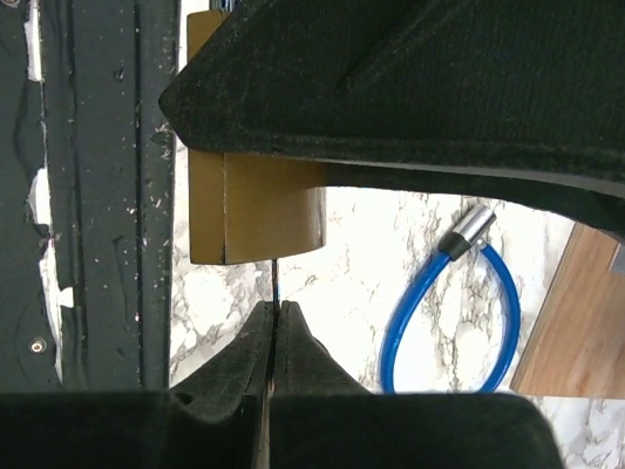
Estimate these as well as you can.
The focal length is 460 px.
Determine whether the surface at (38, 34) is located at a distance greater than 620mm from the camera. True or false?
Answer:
False.
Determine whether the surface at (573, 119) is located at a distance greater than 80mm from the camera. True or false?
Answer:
False.
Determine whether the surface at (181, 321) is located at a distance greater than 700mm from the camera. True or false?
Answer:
False.
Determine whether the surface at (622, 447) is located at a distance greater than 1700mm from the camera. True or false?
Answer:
False.
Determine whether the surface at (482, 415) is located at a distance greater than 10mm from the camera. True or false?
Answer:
True.
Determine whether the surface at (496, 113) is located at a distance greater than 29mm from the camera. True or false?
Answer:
True.
